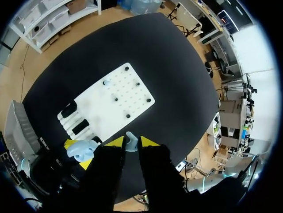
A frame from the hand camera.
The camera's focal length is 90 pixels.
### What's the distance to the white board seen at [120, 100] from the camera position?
27.6 cm

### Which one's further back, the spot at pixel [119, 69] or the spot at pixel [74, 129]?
the spot at pixel [119, 69]

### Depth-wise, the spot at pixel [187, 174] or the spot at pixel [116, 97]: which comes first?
the spot at pixel [116, 97]

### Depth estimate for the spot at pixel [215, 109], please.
41.1 cm

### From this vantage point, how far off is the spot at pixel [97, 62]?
26.5 cm

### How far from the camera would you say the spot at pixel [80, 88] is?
25.2 cm

